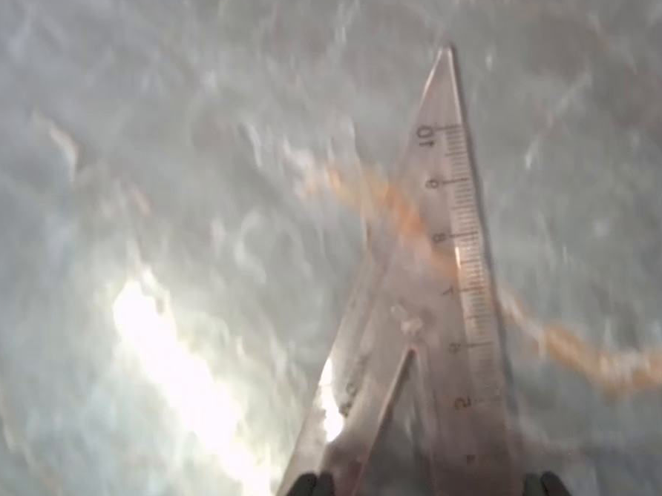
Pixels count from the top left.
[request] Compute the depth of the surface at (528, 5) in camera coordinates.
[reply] ~9.4 centimetres
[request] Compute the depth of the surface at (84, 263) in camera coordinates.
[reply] ~11.2 centimetres
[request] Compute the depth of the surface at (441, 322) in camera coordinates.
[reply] ~9.9 centimetres
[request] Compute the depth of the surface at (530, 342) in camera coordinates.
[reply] ~9.6 centimetres
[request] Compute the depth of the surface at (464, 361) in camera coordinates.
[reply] ~9.8 centimetres
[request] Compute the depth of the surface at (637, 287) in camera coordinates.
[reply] ~9.1 centimetres
